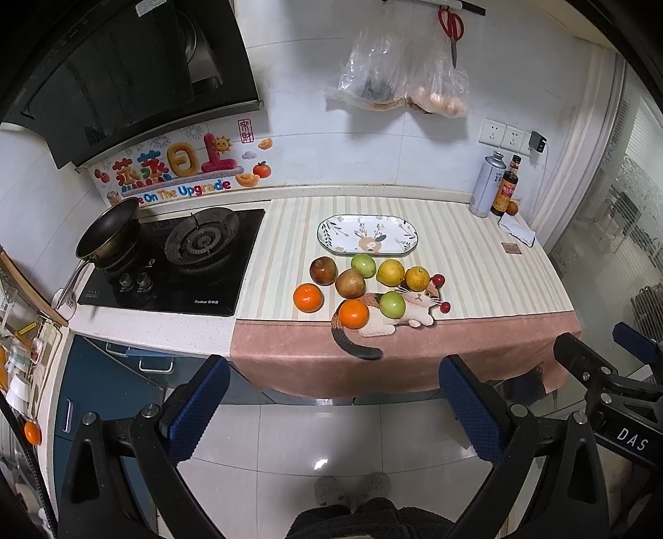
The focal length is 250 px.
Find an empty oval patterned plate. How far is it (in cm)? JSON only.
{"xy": [332, 232], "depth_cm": 72.0}
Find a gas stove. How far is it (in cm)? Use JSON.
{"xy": [174, 265], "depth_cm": 66.2}
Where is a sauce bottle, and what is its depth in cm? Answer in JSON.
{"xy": [506, 189], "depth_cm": 70.4}
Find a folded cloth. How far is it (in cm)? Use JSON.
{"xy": [518, 232], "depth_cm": 72.1}
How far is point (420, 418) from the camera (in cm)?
109.3
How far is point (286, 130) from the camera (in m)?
0.658
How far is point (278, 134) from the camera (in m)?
0.668
